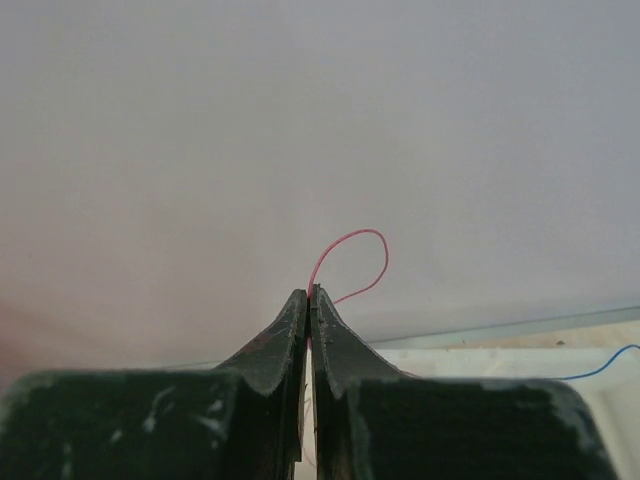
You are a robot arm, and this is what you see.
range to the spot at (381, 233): 27.4 centimeters.
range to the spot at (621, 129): 22.1 centimeters.
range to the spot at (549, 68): 18.6 centimeters.
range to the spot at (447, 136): 21.3 centimeters.
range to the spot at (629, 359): 30.8 centimeters.
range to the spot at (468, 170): 23.4 centimeters.
